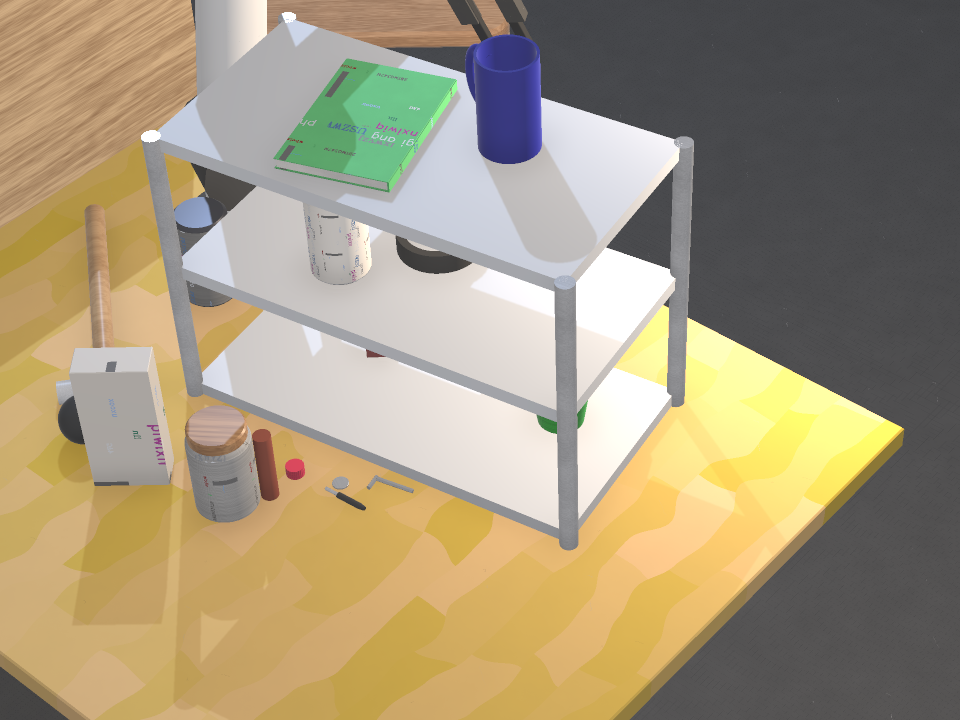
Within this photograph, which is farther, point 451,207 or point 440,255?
point 440,255

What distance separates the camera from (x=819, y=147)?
150.21 inches

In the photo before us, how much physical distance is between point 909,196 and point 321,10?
1.084m

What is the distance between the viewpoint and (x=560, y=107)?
7.247 ft

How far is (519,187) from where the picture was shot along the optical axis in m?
2.113

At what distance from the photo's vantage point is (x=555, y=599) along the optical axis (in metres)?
2.192

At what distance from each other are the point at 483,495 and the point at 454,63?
75.05 inches

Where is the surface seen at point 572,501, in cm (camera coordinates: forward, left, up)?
(219.3, -9.5, -14.5)

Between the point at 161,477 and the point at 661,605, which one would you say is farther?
the point at 161,477

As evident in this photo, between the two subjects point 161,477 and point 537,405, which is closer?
point 537,405

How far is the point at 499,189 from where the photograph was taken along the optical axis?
6.928 ft

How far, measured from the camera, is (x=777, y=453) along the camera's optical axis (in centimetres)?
233.5

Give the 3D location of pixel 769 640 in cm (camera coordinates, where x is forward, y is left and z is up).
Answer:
(298.6, -40.5, -39.3)

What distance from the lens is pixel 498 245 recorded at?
2048mm

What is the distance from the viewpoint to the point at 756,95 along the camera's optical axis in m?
3.938

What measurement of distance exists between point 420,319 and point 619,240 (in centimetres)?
145.1

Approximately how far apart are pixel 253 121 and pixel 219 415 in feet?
1.017

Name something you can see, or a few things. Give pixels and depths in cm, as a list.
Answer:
- cap (295,469): 232.8 cm
- plug (347,499): 229.9 cm
